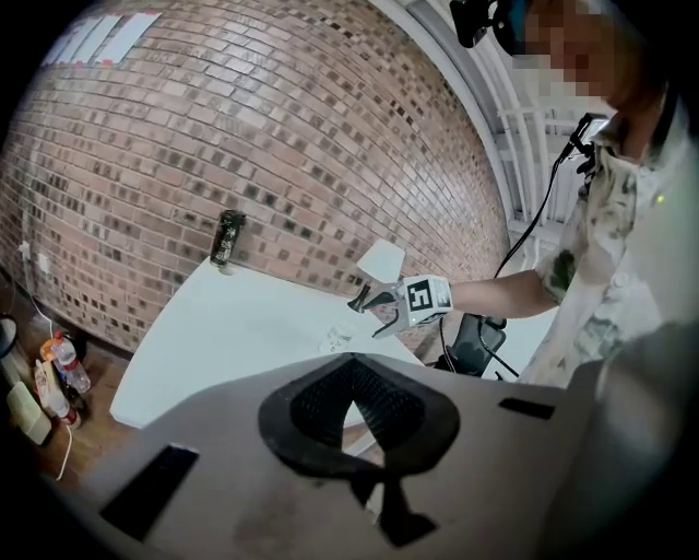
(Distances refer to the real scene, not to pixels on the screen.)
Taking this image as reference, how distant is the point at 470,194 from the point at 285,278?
5.103ft

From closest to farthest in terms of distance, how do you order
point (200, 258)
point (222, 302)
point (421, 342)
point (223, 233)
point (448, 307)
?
point (448, 307) → point (222, 302) → point (223, 233) → point (200, 258) → point (421, 342)

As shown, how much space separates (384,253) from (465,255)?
122.4cm

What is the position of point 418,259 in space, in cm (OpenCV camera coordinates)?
(49.0, -12.6, 112.2)

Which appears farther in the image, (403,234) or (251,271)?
(403,234)

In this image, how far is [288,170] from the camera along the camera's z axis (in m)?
0.565

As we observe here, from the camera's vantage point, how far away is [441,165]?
2.906 feet

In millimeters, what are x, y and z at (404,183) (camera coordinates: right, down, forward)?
(303, -524, 821)

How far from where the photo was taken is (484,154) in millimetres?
1053

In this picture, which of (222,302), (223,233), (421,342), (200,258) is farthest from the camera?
(421,342)

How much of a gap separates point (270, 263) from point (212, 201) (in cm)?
34.2

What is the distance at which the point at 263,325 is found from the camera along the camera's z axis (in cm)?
39.6

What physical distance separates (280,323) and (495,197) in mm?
2284

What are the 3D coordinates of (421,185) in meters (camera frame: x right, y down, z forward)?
(0.427, -0.555, 0.875)

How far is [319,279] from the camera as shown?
0.824 meters

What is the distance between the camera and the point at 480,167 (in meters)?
1.082

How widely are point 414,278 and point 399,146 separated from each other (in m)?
0.818

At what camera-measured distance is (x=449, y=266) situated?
1369mm

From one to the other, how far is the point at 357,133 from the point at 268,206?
0.515 metres

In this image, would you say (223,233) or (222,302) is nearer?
(222,302)

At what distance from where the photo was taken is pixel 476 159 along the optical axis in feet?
3.357

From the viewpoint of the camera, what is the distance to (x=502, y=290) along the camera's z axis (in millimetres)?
249

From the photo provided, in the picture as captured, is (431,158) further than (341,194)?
Yes
